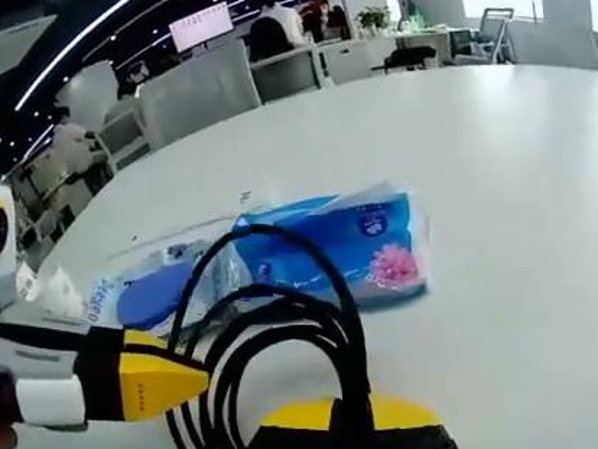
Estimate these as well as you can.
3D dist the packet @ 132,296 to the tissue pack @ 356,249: 244 millimetres.
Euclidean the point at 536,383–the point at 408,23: 3549 millimetres.
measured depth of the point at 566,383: 110 millimetres.
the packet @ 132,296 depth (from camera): 293 millimetres.
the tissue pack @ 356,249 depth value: 220 millimetres.
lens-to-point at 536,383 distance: 120 millimetres.
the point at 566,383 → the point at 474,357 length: 66 millimetres.
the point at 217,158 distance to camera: 607 millimetres.
